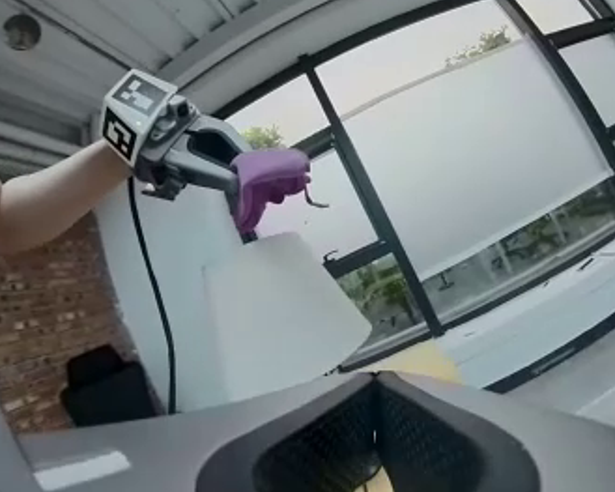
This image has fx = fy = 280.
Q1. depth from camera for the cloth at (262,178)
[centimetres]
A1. 30.9 cm

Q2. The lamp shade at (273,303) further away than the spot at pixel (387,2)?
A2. No

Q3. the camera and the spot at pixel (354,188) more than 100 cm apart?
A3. Yes

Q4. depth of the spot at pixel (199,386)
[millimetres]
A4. 1910 mm

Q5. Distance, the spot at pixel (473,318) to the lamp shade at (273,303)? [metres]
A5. 1.649 m

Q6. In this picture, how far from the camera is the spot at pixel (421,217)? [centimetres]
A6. 169.7 cm

